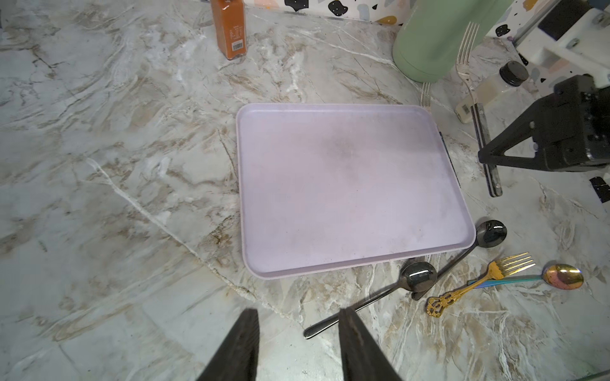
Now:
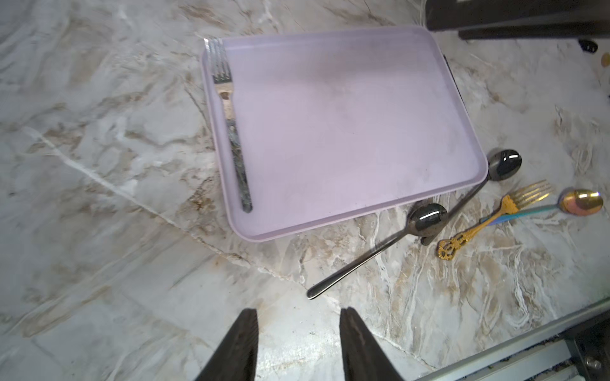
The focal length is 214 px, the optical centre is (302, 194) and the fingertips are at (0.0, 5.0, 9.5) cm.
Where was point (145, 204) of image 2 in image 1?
[173, 234]
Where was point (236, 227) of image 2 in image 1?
[248, 262]
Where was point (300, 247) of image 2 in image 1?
[301, 288]
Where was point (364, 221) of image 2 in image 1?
[361, 270]
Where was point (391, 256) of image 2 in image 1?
[383, 307]
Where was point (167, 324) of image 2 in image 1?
[176, 345]
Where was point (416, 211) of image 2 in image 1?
[408, 268]
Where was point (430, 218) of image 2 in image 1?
[420, 276]
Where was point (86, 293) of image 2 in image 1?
[112, 307]
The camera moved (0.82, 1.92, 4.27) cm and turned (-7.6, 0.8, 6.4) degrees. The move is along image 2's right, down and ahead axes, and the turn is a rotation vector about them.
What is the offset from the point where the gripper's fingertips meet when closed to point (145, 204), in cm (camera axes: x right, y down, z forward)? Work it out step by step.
Match in image 1: (173, 234)
Lens distortion: small
Corrected for the turn = (173, 234) rotated by (7.6, -0.8, -6.4) degrees = (175, 219)
Shift in x = 175 − 145 = 30 px
Pixels from centre = 175 − 302 = -127 px
Depth = (focal length × move right − pixels from centre × move ahead) ÷ shift = (214 × 0.82 − (-127) × 4.27) ÷ 30 = (175.48 − (-542.29)) ÷ 30 = 717.77 ÷ 30 = 23.9 cm
Right of the camera = (x − centre x) × depth ÷ focal length = (145 − 302) × 23.9 ÷ 214 = -17.5 cm
Down from the camera = (y − centre y) × depth ÷ focal length = (204 − 194) × 23.9 ÷ 214 = 1.1 cm
From the fingertips = (right, down, depth) − fingertips = (-17.5, 1.1, 23.9) − (0.0, 5.0, 9.5) = (-17.5, -3.9, 14.4) cm
Would closing now pinch that exact spot? no
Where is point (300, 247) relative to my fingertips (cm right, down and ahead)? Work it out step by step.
Match in image 1: (301, 288)
Lens distortion: small
Corrected for the turn = (301, 288) rotated by (7.6, -0.8, -6.4) degrees = (307, 256)
Shift in y = 256 − 247 = 9 px, too small to triangulate
Estimated depth ≈ 25.5 cm
Right of the camera ≈ -0.3 cm
Down from the camera ≈ 5.9 cm
From the fingertips = (right, down, depth) − fingertips = (-0.3, 5.9, 25.5) − (0.0, 5.0, 9.5) = (-0.3, 0.9, 16.0) cm
Would closing now pinch that exact spot? no
